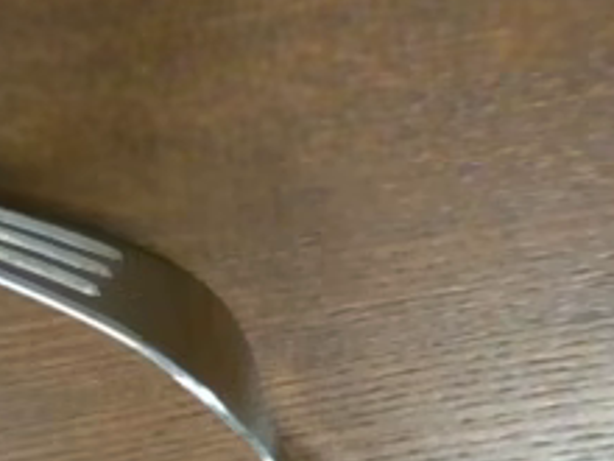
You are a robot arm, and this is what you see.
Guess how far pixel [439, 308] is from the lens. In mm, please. 165
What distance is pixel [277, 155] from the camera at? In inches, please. 6.2
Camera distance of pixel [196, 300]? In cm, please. 16.1
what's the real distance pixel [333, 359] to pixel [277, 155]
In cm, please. 3.8
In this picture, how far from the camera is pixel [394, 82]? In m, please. 0.156
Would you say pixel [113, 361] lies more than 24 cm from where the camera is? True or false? false
